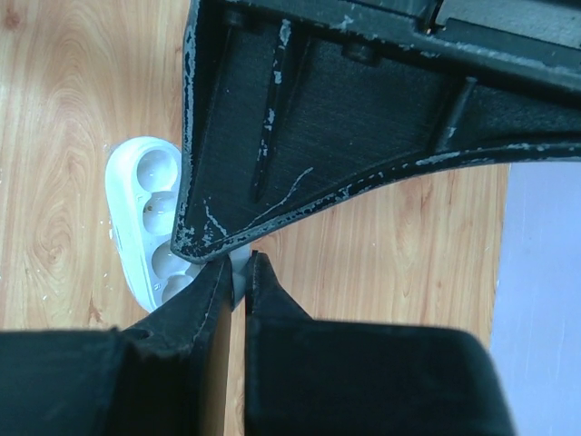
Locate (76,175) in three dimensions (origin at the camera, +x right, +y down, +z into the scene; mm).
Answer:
(-192, -38, 330)

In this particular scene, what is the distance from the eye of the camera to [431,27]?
0.244 feet

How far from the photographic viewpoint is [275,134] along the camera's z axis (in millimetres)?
98

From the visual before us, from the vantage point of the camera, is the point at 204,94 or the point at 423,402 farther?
the point at 204,94

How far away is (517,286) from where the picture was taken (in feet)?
1.740

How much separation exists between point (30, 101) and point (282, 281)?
0.294 metres

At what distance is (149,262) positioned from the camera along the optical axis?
131mm

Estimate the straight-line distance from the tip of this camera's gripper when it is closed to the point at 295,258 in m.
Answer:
0.280

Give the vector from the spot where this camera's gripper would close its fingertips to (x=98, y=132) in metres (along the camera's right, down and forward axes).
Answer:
(-0.153, -0.095, 0.188)

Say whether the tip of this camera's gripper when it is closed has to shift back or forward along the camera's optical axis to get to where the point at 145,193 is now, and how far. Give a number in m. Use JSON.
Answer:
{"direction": "back", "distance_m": 0.024}

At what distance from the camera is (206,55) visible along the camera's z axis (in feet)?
0.305

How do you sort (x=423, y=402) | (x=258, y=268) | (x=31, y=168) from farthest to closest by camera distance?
(x=31, y=168)
(x=258, y=268)
(x=423, y=402)

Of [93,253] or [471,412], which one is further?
[93,253]

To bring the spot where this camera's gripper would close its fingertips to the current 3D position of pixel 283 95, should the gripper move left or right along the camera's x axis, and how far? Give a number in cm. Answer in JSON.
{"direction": "right", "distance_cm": 2.0}

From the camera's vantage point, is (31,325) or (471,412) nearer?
(471,412)

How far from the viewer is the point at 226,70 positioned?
98 mm

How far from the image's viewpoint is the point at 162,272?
135mm

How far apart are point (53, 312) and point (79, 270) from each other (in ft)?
0.143

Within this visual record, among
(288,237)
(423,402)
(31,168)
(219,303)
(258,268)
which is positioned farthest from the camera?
(288,237)

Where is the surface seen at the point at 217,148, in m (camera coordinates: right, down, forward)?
(-0.020, -0.019, 0.106)

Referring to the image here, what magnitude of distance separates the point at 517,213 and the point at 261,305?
0.542 meters

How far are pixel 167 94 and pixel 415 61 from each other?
325 millimetres

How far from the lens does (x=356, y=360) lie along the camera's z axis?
0.108 feet

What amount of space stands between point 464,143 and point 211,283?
0.230 ft

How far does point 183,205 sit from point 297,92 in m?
0.049

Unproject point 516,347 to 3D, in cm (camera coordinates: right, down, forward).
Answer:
(28.4, 16.4, 52.4)

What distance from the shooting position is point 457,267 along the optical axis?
52.3 cm
